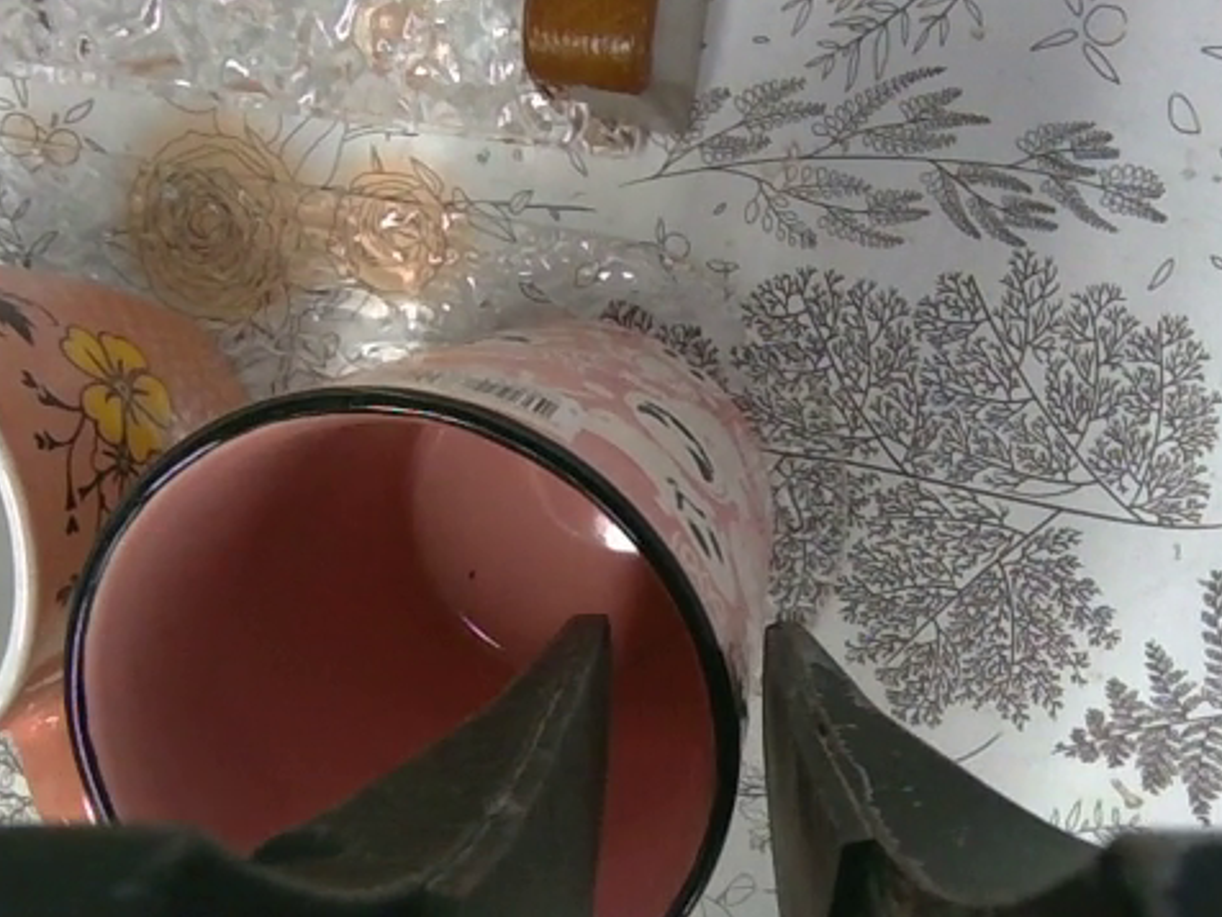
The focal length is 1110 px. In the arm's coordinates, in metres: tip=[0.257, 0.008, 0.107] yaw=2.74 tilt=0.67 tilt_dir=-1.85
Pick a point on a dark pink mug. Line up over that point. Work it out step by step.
Dark pink mug: pixel (388, 646)
Spot straight below the gripper: (685, 639)
Gap right in the picture ≈ -0.066 m
Gap up in the picture ≈ -0.024 m
Picture right, in the arm's axes = (cos(yaw), sin(yaw)) = (cos(2.74), sin(2.74)) = (-0.920, 0.391)
Picture up, in the arm's axes = (-sin(yaw), cos(yaw)) = (-0.391, -0.920)
Move = gap right × picture right + gap up × picture up = -0.066 × (-0.920, 0.391) + (-0.024) × (-0.391, -0.920) = (0.070, -0.004) m
New position = tip + move = (0.257, 0.008) + (0.070, -0.004) = (0.327, 0.004) m
Distance to move = √(0.070² + (-0.004)²) = 0.070 m
Lined up to begin with (within 0.02 m)? 0.070 ≥ 0.02, so no
